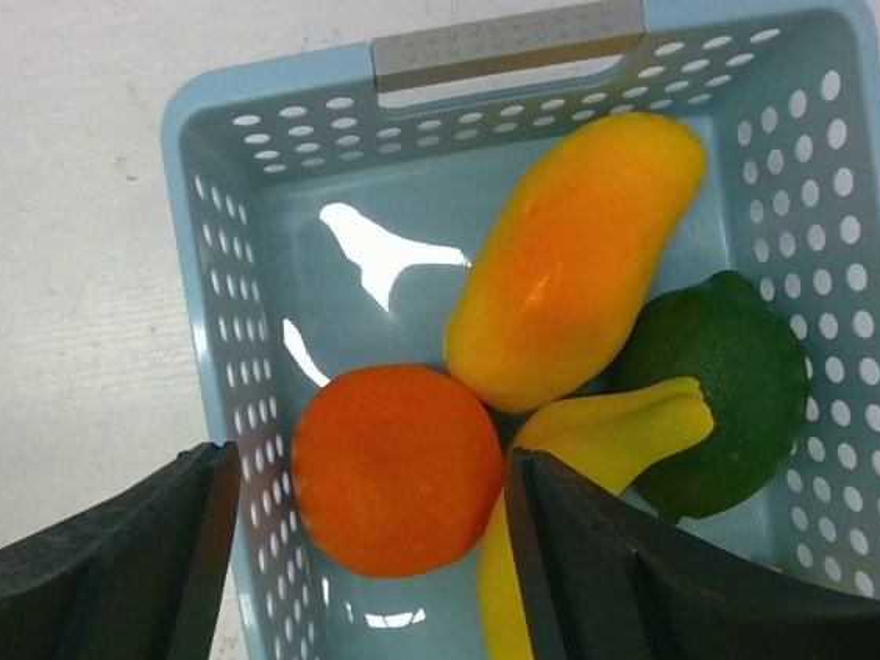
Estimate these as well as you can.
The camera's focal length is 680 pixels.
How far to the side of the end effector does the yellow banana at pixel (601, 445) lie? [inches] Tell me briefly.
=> 2.7 in to the right, approximately.
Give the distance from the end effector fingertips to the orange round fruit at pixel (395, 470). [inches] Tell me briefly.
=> Approximately 2.5 in.
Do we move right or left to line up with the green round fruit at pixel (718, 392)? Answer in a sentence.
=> Pretty sure it's right.
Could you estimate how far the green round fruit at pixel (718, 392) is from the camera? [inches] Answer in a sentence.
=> The green round fruit at pixel (718, 392) sits about 8.9 in away.
